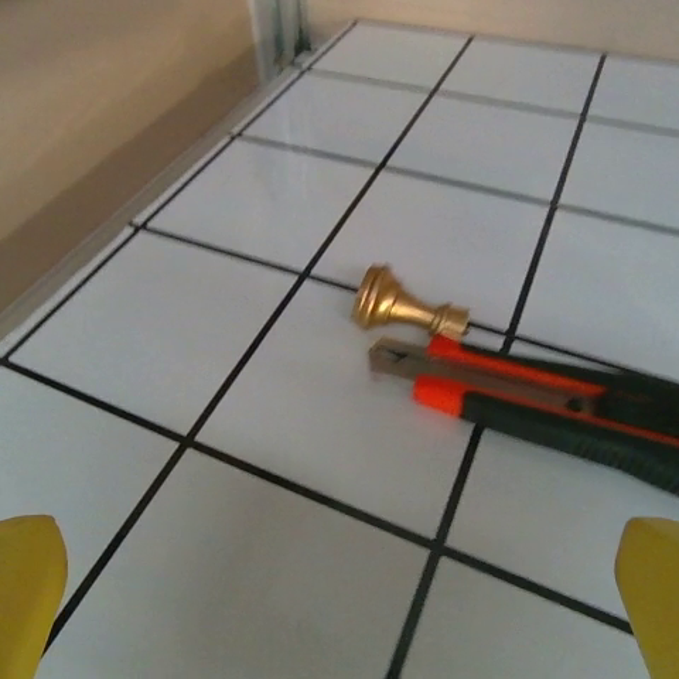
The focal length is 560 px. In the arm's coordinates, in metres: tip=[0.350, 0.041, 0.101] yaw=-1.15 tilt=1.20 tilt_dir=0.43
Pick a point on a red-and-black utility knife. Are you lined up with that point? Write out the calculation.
Red-and-black utility knife: at (589, 418)
Where the gripper would land if it went straight down: (342, 674)
Error right in the image ≈ 0.088 m
Error up in the image ≈ 0.076 m
Image right, in the arm's axes = (cos(yaw), sin(yaw)) = (cos(-1.15), sin(-1.15)) = (0.408, -0.913)
Image up, in the arm's axes = (-sin(yaw), cos(yaw)) = (0.913, 0.408)
Move = error right * image right + error up * image up = 0.088 * (0.408, -0.913) + 0.076 * (0.913, 0.408) = (0.105, -0.049) m
New position = tip + move = (0.350, 0.041) + (0.105, -0.049) = (0.455, -0.008) m
Distance to move = sqrt(0.105^2 + (-0.049)^2) = 0.116 m
Lined up (within 0.02 m)? 0.116 >= 0.02, so no
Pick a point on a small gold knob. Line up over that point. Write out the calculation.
Small gold knob: at (398, 302)
Where the gripper would land if it went straight down: (342, 674)
Error right in the image ≈ 0.024 m
Error up in the image ≈ 0.134 m
Image right, in the arm's axes = (cos(yaw), sin(yaw)) = (cos(-1.15), sin(-1.15)) = (0.408, -0.913)
Image up, in the arm's axes = (-sin(yaw), cos(yaw)) = (0.913, 0.408)
Move = error right * image right + error up * image up = 0.024 * (0.408, -0.913) + 0.134 * (0.913, 0.408) = (0.132, 0.033) m
New position = tip + move = (0.350, 0.041) + (0.132, 0.033) = (0.482, 0.074) m
Distance to move = sqrt(0.132^2 + 0.033^2) = 0.136 m
Lined up already (within 0.02 m)? 0.136 >= 0.02, so no
